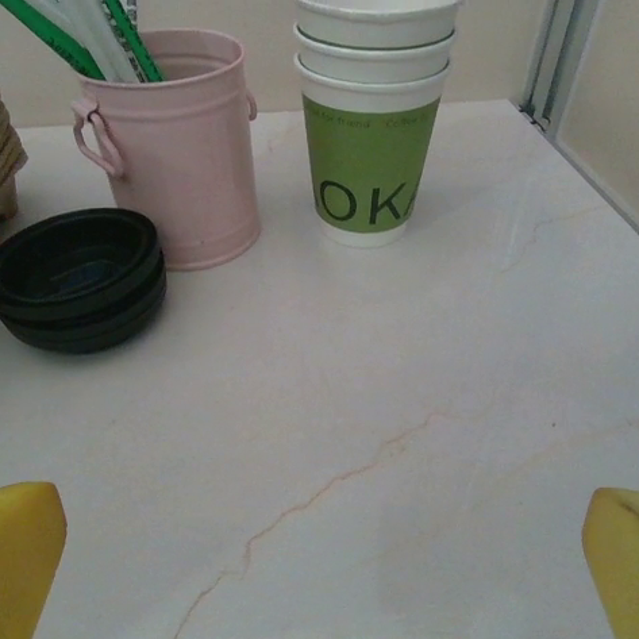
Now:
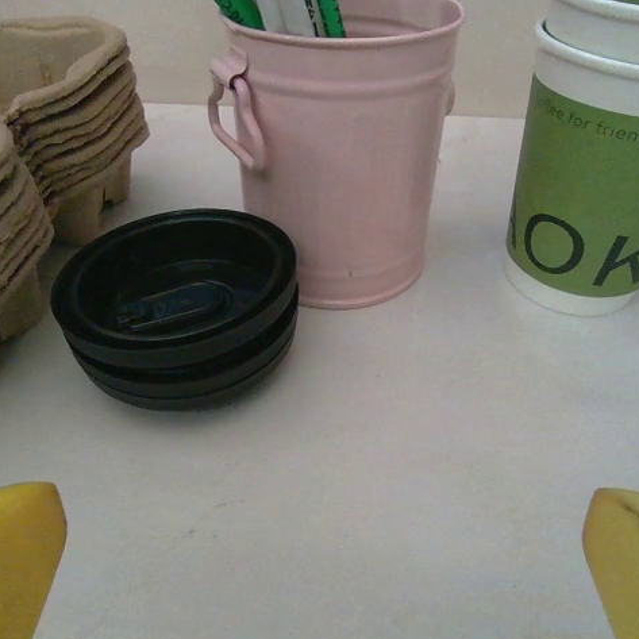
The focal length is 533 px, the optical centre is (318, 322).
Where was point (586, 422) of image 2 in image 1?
[370, 312]
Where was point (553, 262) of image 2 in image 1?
[340, 213]
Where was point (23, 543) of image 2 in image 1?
on the gripper
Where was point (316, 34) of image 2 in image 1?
[142, 80]
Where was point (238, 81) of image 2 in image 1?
[93, 116]
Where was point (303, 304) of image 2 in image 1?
[170, 269]
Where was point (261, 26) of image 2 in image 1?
[102, 77]
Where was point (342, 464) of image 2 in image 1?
[210, 364]
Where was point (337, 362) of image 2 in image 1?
[201, 304]
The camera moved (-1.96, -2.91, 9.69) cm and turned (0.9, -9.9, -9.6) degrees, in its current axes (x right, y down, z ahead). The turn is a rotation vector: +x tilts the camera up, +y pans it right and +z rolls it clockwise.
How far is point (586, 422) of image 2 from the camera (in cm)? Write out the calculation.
Same point in image 1: (370, 312)
Lens distortion: small
With the camera's turn undone = (370, 312) rotated by (-0.9, 9.9, 9.6) degrees = (465, 337)
Disparity in x = 465 - 586 = -121 px
Pixels from centre = 465 - 318 = 147 px
Depth = (focal length · move right - pixels from centre · move ahead) / disparity = (533 · (-1.96) - 147 · 9.69) / (-121) = (-1044.68 - 1424.43) / (-121) = -2469.11 / (-121) = 20.4 cm
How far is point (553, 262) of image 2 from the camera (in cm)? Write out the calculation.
Same point in image 1: (340, 213)
Lens distortion: small
With the camera's turn undone = (340, 213) rotated by (-0.9, 9.9, 9.6) degrees = (451, 232)
Disparity in x = 451 - 553 = -102 px
Pixels from centre = 451 - 318 = 133 px
Depth = (focal length · move right - pixels from centre · move ahead) / disparity = (533 · (-1.96) - 133 · 9.69) / (-102) = (-1044.68 - 1288.77) / (-102) = -2333.45 / (-102) = 22.9 cm
